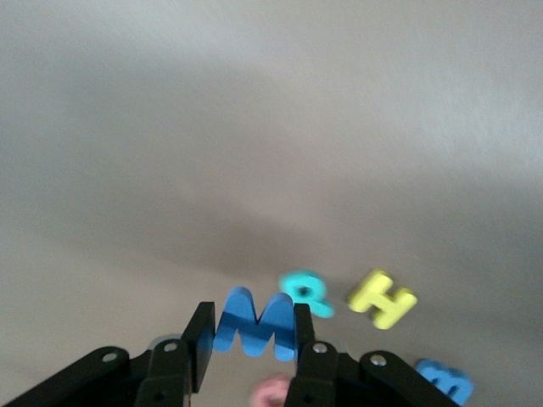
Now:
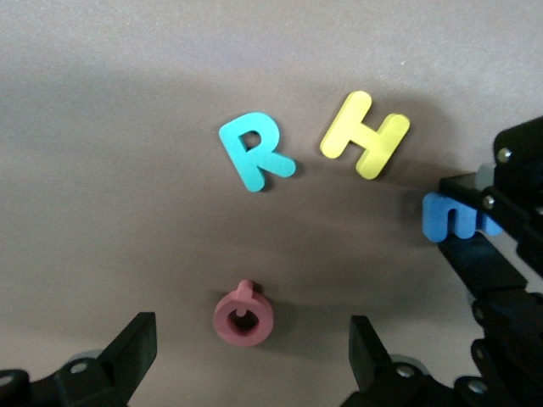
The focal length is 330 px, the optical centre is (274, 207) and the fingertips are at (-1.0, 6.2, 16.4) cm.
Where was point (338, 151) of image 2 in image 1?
[364, 309]
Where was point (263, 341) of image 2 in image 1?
out of view
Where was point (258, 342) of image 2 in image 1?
out of view
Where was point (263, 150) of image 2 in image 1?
[311, 300]
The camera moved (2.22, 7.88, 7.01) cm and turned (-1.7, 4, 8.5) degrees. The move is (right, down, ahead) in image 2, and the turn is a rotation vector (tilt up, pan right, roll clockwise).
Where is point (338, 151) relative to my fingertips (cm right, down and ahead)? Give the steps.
In image 1: (364, 309)
Lens distortion: small
With the camera's turn undone = (364, 309) rotated by (1.7, -4, -8.5) degrees = (352, 284)
Parallax in y = 284 - 151 = 133 px
Pixels from centre = 284 - 207 = 77 px
Depth = (focal length * move down - pixels from centre * move ahead) / parallax = (330 * 7.88 - 77 * 7.01) / 133 = (2600.4 - 539.77) / 133 = 2060.63 / 133 = 15.5 cm
Right of the camera = (x - centre x) * depth / focal length = (338 - 274) * 15.5 / 330 = 3.0 cm
Down from the camera = (y - centre y) * depth / focal length = (151 - 207) * 15.5 / 330 = -2.6 cm
From the fingertips = (right, down, depth) - fingertips = (3.0, -2.6, 15.5) - (-1.0, 6.2, 16.4) = (4.0, -8.8, -0.9) cm
Between the fingers? no
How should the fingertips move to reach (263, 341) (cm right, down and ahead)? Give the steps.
In image 1: out of view, so can't triangulate
Depth ~ 19.0 cm
Right of the camera = (x - centre x) * depth / focal length = (263 - 274) * 19.0 / 330 = -0.6 cm
Down from the camera = (y - centre y) * depth / focal length = (341 - 207) * 19.0 / 330 = 7.7 cm
From the fingertips = (right, down, depth) - fingertips = (-0.6, 7.7, 19.0) - (-1.0, 6.2, 16.4) = (0.4, 1.5, 2.6) cm
Between the fingers? no
